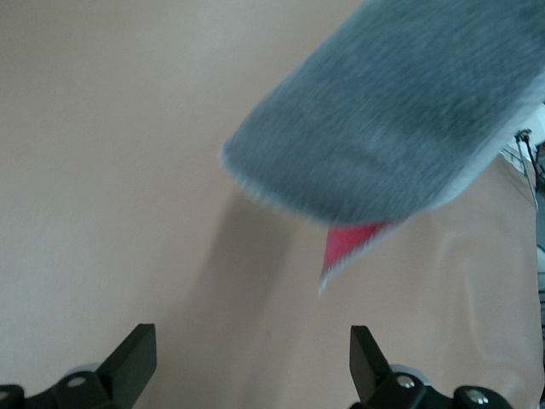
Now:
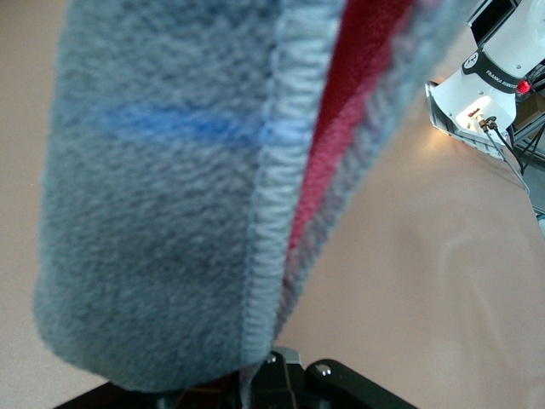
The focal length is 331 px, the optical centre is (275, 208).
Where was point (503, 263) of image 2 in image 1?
[495, 264]
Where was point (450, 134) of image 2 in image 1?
hidden
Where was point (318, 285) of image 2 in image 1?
hidden
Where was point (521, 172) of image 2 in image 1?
[536, 190]
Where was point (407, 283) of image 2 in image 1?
[409, 254]
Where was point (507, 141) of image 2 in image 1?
[534, 157]
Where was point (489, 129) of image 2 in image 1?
[520, 141]
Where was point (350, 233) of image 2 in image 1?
hidden
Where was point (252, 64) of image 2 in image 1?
out of view
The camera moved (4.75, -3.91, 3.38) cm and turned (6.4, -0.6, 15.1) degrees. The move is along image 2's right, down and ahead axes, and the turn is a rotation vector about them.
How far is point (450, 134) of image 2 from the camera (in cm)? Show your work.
In image 1: hidden, so can't triangulate
Depth by eye ≈ 78.7 cm
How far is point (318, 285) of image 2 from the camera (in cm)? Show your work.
In image 1: hidden, so can't triangulate
Depth by eye ≈ 44.2 cm
